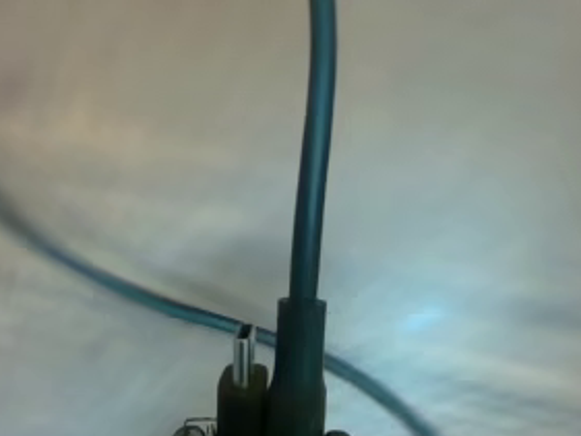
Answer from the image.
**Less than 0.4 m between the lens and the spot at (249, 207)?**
Yes

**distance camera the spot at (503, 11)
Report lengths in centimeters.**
Around 21.9 cm

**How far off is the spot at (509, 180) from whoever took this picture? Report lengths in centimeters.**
Around 20.7 cm

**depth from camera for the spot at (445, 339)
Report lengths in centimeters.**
Around 19.5 cm

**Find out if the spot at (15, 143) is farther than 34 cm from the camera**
No

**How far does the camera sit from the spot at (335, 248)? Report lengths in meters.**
Around 0.199 m

